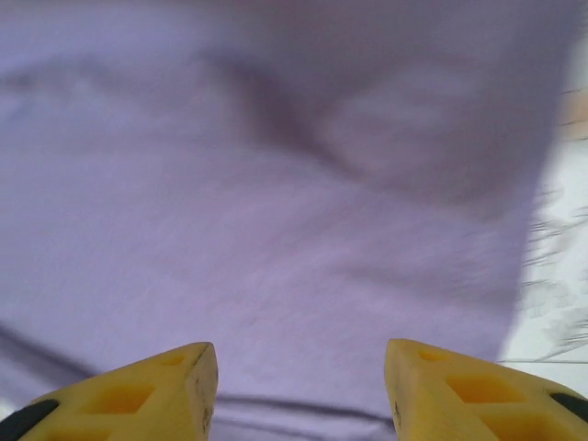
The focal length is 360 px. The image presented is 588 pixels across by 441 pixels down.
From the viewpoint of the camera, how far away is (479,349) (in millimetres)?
148

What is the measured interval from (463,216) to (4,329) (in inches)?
12.54

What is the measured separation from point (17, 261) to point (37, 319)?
0.044m

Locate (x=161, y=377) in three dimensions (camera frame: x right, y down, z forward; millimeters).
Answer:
(-27, 32, 72)

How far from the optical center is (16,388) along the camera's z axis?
285 millimetres

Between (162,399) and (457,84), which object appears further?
(457,84)

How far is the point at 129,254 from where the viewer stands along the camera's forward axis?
195mm

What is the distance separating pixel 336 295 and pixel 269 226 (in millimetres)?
43

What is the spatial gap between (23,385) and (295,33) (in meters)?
0.329

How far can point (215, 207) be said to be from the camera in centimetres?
16.7

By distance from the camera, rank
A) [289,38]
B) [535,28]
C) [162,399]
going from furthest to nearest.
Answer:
[289,38] → [535,28] → [162,399]

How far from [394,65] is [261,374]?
16.2 centimetres

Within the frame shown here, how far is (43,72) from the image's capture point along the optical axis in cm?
17.4

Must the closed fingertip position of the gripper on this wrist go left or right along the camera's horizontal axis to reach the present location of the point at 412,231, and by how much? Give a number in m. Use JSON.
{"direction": "right", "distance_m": 0.044}

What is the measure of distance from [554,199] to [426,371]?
0.088 meters

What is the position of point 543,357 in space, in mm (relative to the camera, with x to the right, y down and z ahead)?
(98, 54, 140)

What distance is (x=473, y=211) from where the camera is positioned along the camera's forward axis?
0.131 meters

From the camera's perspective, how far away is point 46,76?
174 mm

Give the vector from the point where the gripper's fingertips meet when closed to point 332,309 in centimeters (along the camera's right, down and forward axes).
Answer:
(1.5, 0.5, 7.1)

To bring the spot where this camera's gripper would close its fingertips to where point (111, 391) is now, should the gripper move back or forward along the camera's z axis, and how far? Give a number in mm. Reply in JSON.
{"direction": "back", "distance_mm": 24}

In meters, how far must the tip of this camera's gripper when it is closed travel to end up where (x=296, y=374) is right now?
0.101

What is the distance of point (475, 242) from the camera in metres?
0.134

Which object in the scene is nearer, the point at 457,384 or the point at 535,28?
the point at 457,384

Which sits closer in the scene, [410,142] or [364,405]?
[410,142]

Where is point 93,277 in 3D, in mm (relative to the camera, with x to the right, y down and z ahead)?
(-121, 34, 212)

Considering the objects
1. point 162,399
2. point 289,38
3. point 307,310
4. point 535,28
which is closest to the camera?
point 162,399

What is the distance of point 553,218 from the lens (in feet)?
0.404
